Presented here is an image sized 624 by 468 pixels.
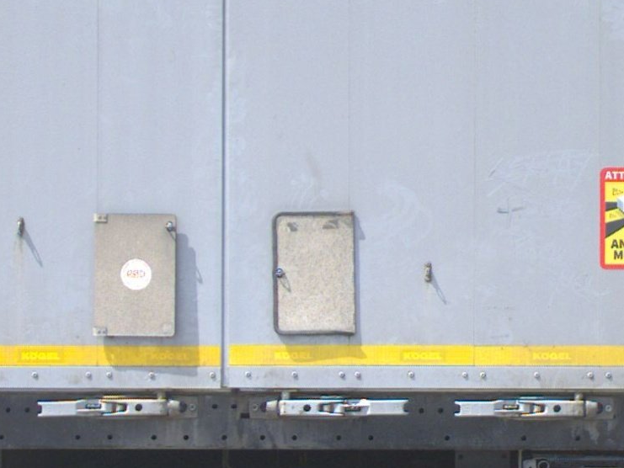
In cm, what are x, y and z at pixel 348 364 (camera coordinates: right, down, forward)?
(9, 32, 704)

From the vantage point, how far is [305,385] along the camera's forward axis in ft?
23.2

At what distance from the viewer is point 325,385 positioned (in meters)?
7.06

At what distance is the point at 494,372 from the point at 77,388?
41.8 inches

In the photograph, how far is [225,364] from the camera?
278 inches

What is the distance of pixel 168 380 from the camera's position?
23.2 ft

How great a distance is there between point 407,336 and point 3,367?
3.33ft

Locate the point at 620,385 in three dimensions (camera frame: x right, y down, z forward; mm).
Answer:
(753, 369, 7042)

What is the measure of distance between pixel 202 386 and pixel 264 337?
268 mm

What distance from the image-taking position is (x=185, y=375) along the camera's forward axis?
705 centimetres

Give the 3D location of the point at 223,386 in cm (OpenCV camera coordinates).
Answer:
(-22, 37, 708)

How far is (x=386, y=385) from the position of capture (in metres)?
7.05

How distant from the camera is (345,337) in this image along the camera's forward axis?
24.0ft

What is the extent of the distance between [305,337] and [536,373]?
2.05ft

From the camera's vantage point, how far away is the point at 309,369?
7067 millimetres

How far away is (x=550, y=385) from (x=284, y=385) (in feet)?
2.15

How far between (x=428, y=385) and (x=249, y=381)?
0.44 m

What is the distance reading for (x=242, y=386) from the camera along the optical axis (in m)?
7.13
